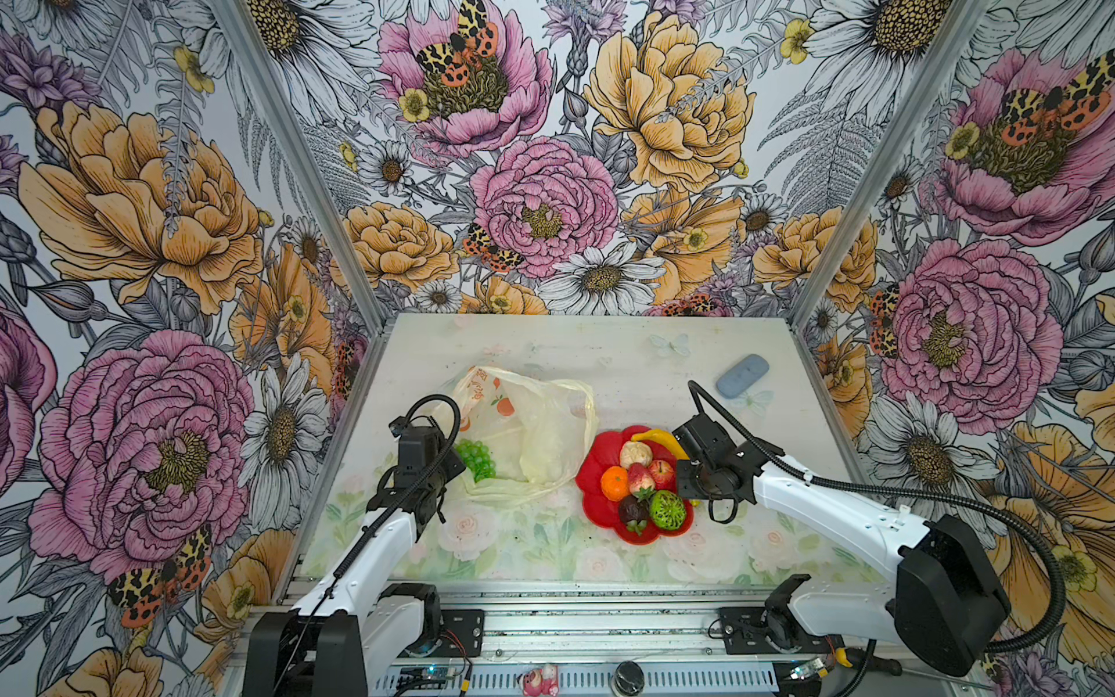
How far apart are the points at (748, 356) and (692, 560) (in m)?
0.544
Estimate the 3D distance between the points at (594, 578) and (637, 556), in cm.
9.3
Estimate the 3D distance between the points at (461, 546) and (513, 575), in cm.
11.7
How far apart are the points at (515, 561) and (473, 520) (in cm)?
12.1
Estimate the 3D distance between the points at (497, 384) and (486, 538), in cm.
30.8
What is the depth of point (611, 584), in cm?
82.1
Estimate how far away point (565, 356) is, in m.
1.162
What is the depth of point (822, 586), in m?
0.629
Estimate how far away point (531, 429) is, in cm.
89.4
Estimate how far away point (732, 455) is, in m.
0.620
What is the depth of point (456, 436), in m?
0.673
